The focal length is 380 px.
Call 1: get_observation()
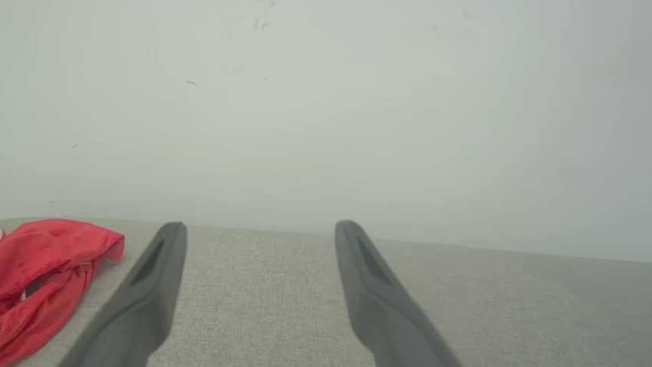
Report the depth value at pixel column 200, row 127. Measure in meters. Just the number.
0.617
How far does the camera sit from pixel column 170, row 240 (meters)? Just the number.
0.088
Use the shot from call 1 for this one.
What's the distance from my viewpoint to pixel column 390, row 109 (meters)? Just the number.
0.639
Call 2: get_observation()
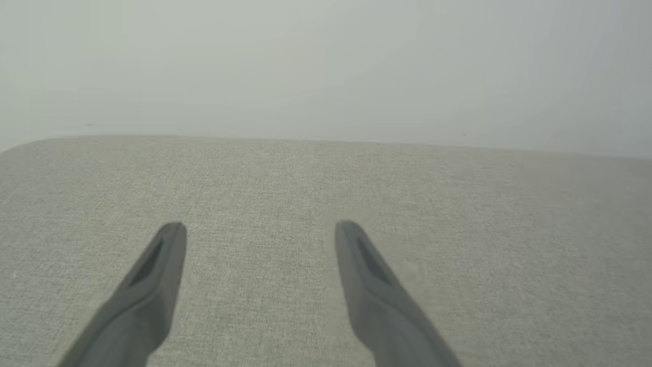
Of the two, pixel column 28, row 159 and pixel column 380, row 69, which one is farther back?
pixel column 380, row 69
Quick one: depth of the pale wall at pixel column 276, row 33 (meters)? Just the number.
0.565
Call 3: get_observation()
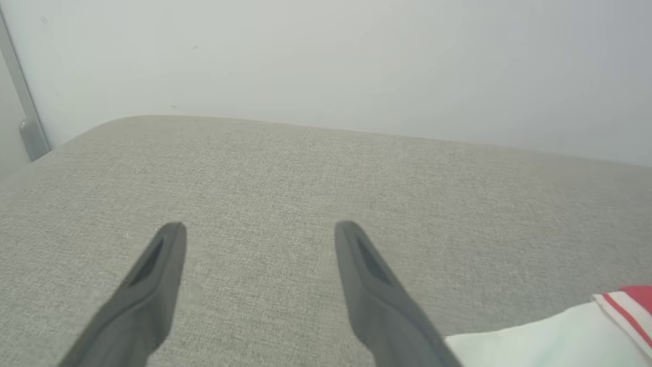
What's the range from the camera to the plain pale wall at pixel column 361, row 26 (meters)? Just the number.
0.581
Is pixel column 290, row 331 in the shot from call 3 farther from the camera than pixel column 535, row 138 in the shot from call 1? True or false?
False.
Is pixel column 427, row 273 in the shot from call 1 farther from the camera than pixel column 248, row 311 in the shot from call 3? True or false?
True.
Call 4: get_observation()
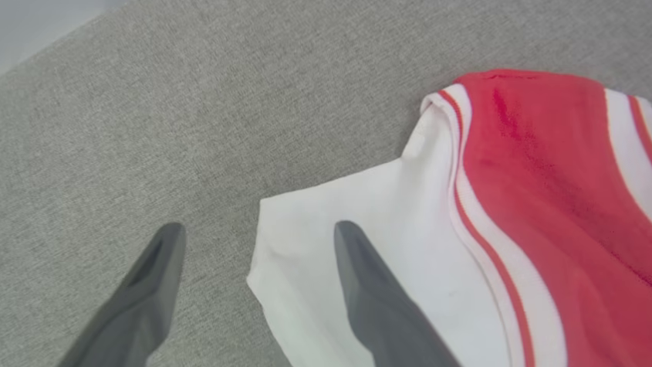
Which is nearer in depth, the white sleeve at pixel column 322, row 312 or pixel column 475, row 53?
white sleeve at pixel column 322, row 312
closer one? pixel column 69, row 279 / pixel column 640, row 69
pixel column 69, row 279
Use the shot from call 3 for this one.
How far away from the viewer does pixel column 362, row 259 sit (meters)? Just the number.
0.090
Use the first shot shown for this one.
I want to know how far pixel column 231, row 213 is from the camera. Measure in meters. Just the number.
0.677
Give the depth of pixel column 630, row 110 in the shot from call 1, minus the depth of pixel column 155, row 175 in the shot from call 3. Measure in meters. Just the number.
0.343
